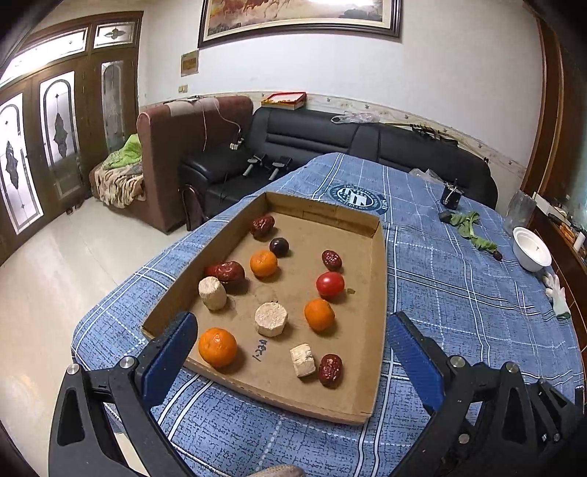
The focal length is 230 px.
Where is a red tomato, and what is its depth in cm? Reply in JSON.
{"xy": [331, 282], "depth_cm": 24.3}
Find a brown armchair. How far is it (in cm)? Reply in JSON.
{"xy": [172, 130], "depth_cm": 112.3}
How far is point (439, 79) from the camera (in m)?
0.969
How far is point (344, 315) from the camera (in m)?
0.237
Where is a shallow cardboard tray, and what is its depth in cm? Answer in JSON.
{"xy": [312, 227], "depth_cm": 36.6}
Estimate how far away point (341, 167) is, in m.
0.629
